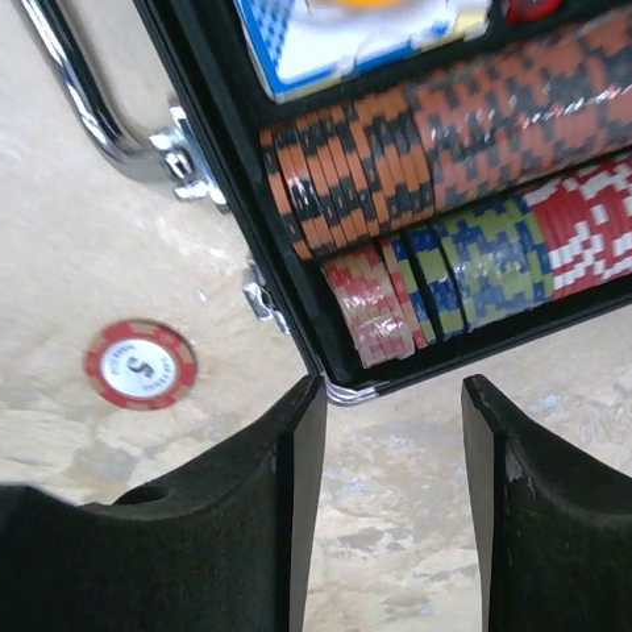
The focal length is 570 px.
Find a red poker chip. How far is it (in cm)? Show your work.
Location: (140, 361)
Edges: (83, 365), (196, 365)
Apparent size = 196 − 83 = 113 px
True size ≈ 4.1 cm
Distance from the camera = focal length × true size / apparent size = 570 × 4.1 / 113 = 20.7 cm
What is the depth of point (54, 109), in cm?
17.3
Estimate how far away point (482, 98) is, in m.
0.15
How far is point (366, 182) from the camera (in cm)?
15.6
